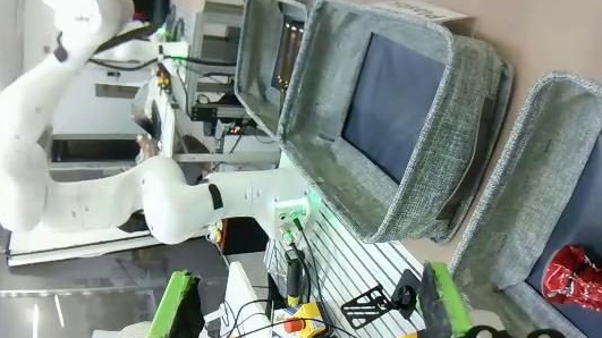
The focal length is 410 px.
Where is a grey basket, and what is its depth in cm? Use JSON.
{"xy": [324, 163], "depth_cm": 56.6}
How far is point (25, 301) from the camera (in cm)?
274.5
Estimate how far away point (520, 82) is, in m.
0.355
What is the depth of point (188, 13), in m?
2.066
